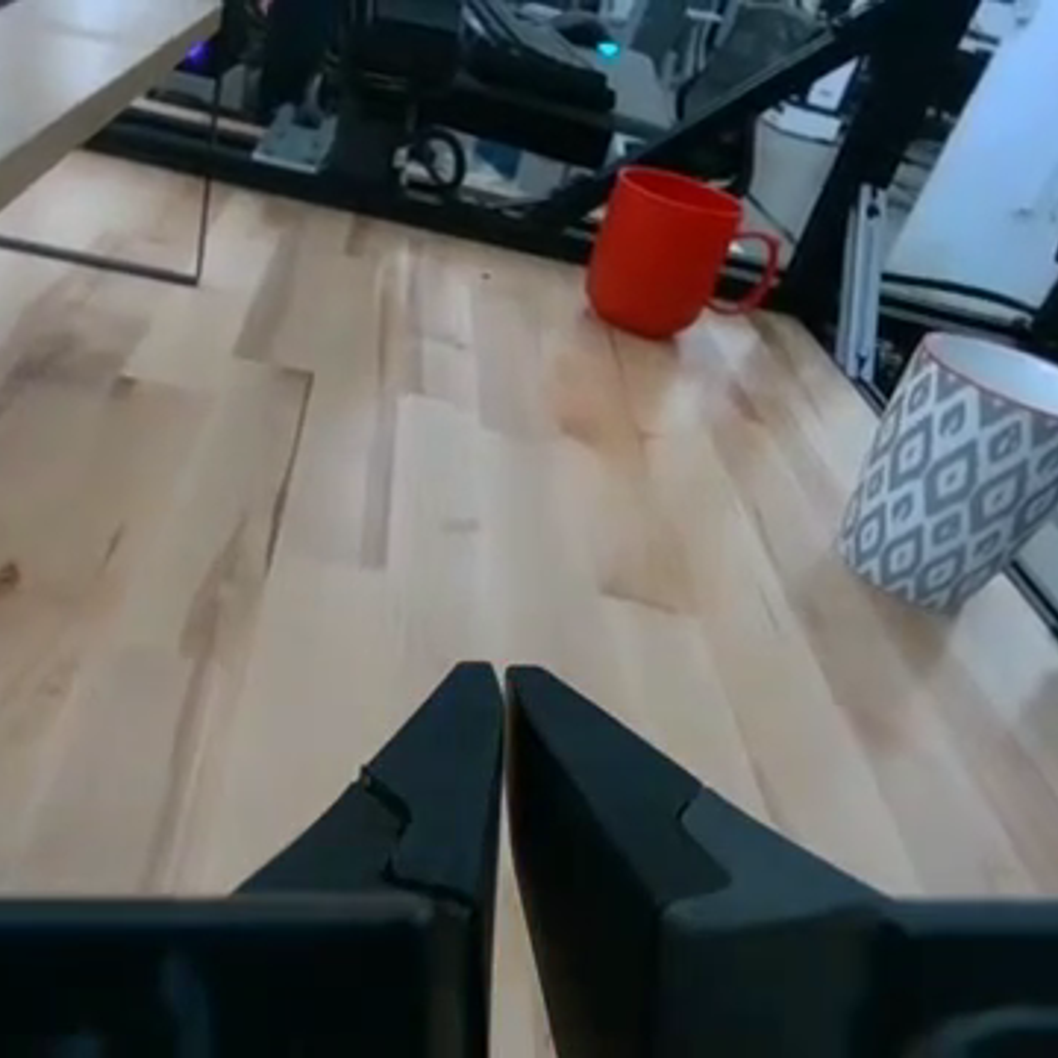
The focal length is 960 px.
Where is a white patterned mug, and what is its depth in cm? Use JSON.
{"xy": [1000, 424], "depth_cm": 41.4}
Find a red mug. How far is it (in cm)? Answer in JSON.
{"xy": [674, 218], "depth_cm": 66.3}
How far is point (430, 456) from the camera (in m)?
0.480
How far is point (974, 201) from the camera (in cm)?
328.8
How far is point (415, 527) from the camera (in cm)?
42.3
